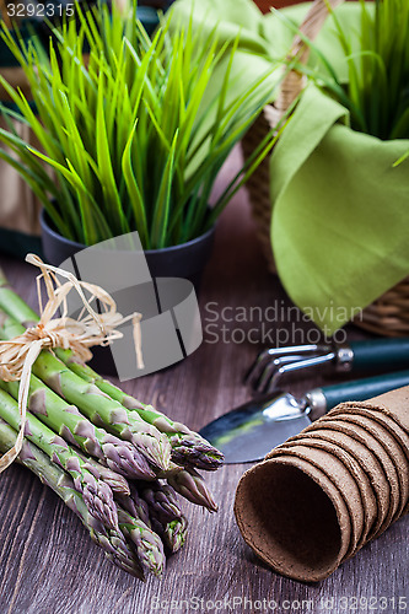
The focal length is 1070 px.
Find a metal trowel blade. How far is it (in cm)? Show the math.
Position in the image: (256, 427)
Endpoints: (211, 443), (305, 410)
Size in the image = √((305 − 211)² + (443 − 410)²) = 100 px
Physical size ≈ 6.5 cm
Depth = focal length × physical size / size in the image = 1070 × 6.5 / 100 = 69.5 cm
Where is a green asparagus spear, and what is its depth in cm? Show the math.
Position in the image: (162, 512)
Endpoints: (141, 481), (182, 545)
Size in the image = √((182 − 141)² + (545 − 481)²) = 76 px
Physical size ≈ 4.5 cm
Depth = focal length × physical size / size in the image = 1070 × 4.5 / 76 = 63.4 cm
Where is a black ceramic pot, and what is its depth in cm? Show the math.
Position in the image: (156, 264)
Endpoints: (48, 263), (205, 264)
Size in the image = √((205 − 48)² + (264 − 263)²) = 157 px
Physical size ≈ 10.8 cm
Depth = focal length × physical size / size in the image = 1070 × 10.8 / 157 = 73.6 cm
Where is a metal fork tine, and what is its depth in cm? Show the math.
Position in the image: (275, 355)
Endpoints: (245, 376), (319, 345)
Size in the image = √((319 − 245)² + (376 − 345)²) = 80 px
Physical size ≈ 5.8 cm
Depth = focal length × physical size / size in the image = 1070 × 5.8 / 80 = 77.6 cm
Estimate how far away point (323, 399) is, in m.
0.709
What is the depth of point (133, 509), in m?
0.618
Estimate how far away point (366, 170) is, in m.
0.726
